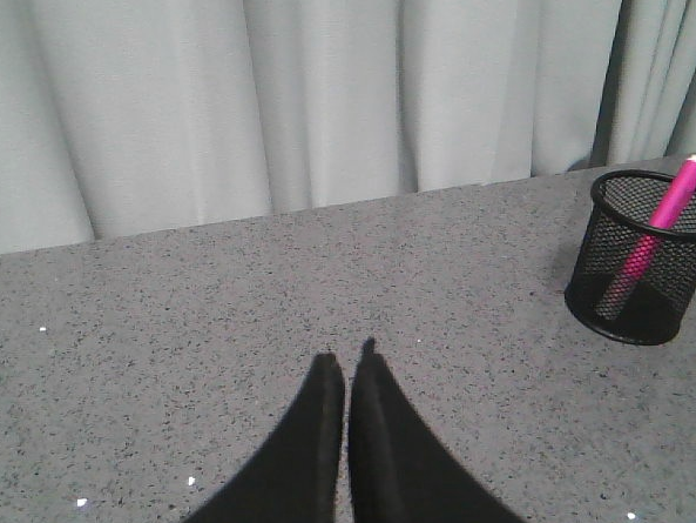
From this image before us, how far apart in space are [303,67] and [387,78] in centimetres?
8.4

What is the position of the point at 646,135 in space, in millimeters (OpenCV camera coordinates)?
(335, -141, 648)

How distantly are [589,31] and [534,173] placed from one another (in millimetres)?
162

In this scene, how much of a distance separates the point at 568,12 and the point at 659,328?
324 mm

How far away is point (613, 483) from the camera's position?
32.9cm

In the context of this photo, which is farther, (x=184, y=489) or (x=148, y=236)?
(x=148, y=236)

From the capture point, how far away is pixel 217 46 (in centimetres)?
43.7

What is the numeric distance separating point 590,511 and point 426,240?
0.260 metres

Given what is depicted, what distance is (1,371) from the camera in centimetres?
38.9

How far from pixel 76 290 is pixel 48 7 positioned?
0.708 ft

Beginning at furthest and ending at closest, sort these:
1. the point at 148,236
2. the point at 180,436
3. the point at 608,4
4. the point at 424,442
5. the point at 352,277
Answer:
the point at 608,4 → the point at 148,236 → the point at 352,277 → the point at 180,436 → the point at 424,442

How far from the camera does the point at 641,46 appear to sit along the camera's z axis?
58.4 cm

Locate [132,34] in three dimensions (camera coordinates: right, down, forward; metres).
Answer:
(-0.168, -0.176, 0.444)

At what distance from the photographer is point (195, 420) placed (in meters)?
0.360

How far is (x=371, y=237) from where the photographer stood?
1.713 ft

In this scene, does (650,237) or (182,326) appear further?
(182,326)

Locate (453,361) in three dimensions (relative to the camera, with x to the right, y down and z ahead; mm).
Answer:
(72, 68, 401)

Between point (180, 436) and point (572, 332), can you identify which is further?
point (572, 332)

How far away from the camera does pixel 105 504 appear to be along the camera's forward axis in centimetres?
31.6

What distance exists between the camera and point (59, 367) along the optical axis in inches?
15.47

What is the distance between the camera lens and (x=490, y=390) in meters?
0.382

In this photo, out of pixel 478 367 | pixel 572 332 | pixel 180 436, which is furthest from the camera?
pixel 572 332

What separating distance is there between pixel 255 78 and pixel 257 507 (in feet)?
1.537
